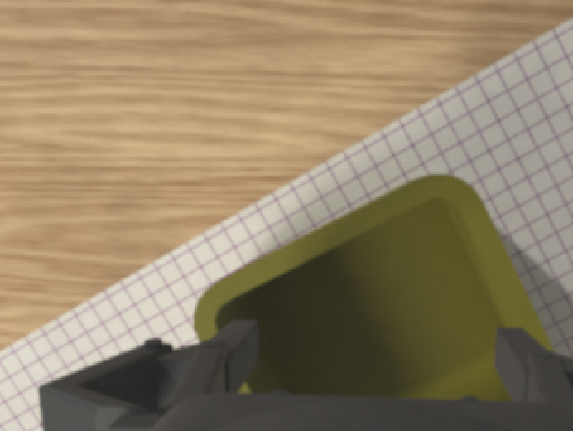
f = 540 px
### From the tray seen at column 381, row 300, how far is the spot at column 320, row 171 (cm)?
6.1 centimeters.

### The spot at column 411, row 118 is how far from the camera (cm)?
22.2 centimeters.

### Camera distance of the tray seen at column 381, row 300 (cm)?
22.5 centimeters.

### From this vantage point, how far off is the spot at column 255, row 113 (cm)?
23.5 centimeters.

